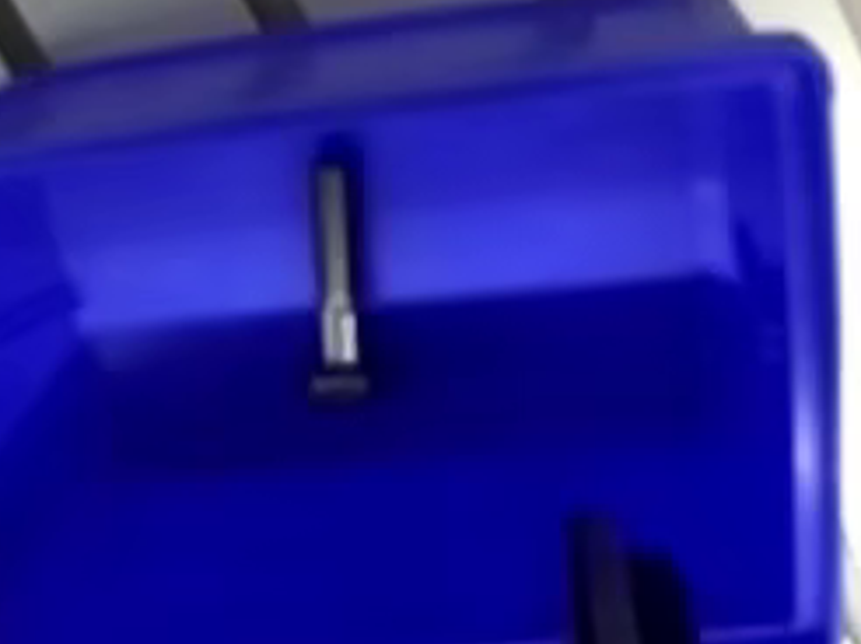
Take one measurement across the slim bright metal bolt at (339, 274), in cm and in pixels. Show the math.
Real size ≈ 4.5 cm
Edges: (339, 162), (339, 397)
Size in pixels = 397 - 162 = 235 px
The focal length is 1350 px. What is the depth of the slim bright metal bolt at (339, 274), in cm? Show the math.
Depth = focal length × real size / size in pixels = 1350 × 4.5 / 235 = 25.9 cm
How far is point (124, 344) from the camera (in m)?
0.274
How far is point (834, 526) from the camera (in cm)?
20.1
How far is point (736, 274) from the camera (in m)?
0.254
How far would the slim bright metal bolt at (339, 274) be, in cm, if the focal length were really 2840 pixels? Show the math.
Depth = focal length × real size / size in pixels = 2840 × 4.5 / 235 = 54.4 cm
